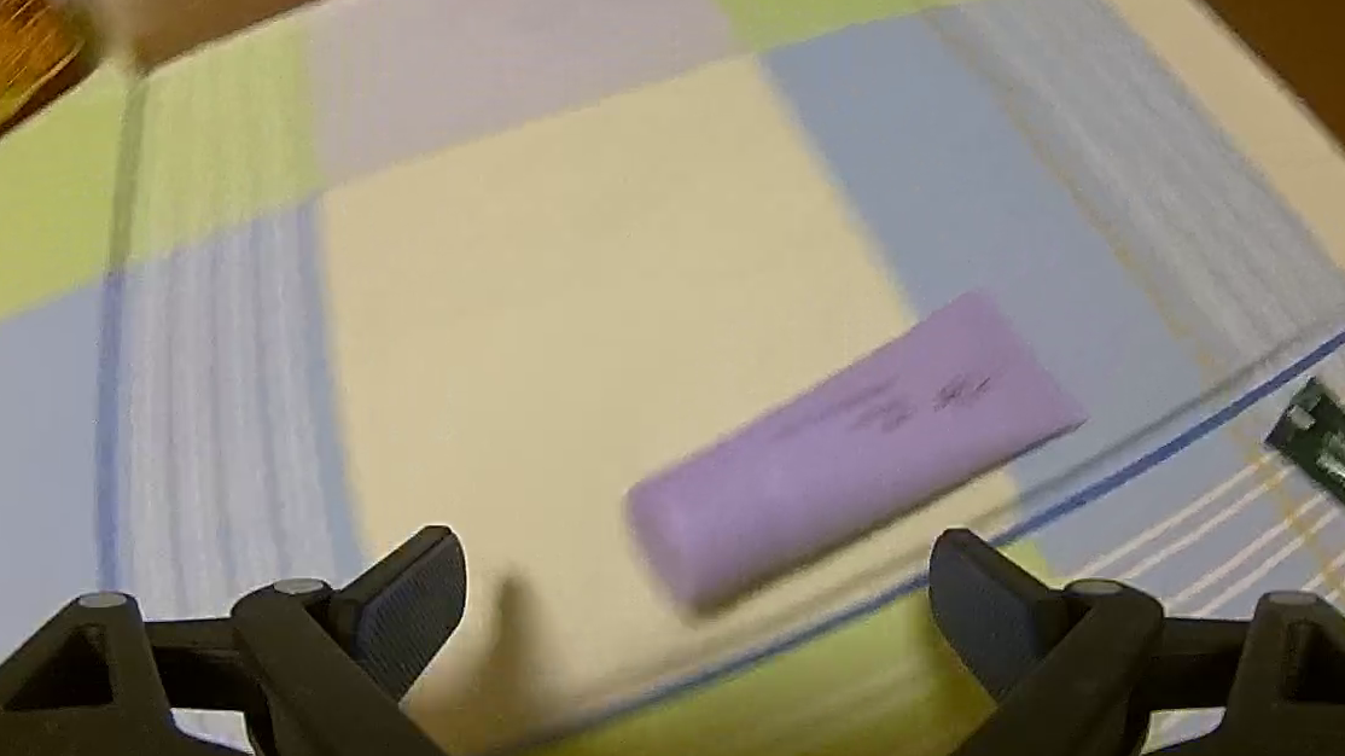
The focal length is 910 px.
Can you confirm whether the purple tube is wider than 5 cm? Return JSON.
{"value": false}
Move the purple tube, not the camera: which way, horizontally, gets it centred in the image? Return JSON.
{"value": "left"}
